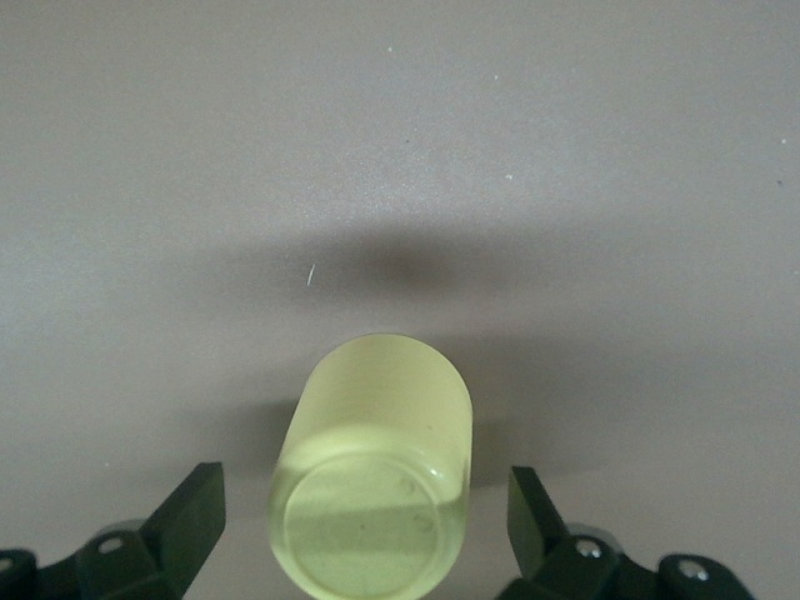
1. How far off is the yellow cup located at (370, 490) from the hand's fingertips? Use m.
0.036 m.
